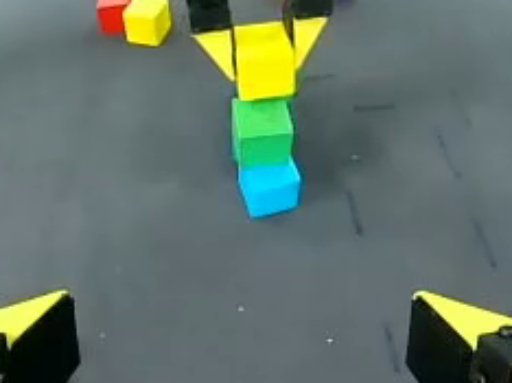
**Question:** Determine whether the yellow cube at (x=261, y=44) is narrower than 0.7 inches. True or false?
**Answer:** false

